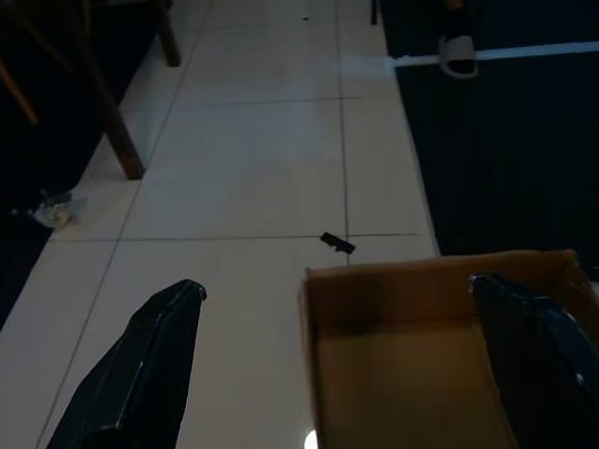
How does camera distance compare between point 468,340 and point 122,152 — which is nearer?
point 468,340

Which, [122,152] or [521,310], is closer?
[521,310]

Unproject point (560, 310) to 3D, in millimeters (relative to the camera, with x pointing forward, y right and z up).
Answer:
(86, 49, -16)

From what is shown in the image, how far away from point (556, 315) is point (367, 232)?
0.941 meters

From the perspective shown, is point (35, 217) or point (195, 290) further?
point (35, 217)

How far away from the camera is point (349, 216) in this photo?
1052 millimetres

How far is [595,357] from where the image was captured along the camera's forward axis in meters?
0.074

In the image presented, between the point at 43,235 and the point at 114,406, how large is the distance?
1172 mm

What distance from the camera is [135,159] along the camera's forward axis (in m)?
1.149

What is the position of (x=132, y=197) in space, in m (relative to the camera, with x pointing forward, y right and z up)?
(1.146, -0.419, 0.066)

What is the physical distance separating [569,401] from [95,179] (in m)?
1.273

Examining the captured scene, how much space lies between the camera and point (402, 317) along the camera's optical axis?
847 mm

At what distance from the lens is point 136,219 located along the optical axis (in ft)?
3.600

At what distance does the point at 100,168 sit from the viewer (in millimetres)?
1225

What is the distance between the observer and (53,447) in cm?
6.4

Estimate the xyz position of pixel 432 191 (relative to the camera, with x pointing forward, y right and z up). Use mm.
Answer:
(1075, 310, 74)

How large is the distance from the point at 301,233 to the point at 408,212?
24.7 cm

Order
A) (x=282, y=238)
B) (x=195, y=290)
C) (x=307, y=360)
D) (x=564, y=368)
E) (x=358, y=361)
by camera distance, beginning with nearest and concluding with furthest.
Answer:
(x=564, y=368) < (x=195, y=290) < (x=307, y=360) < (x=358, y=361) < (x=282, y=238)

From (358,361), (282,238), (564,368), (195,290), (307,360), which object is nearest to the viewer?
(564,368)

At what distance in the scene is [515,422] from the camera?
0.089 meters

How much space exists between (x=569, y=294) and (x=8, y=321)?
3.475 feet

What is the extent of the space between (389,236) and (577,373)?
947 millimetres

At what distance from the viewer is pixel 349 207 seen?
1.069 m
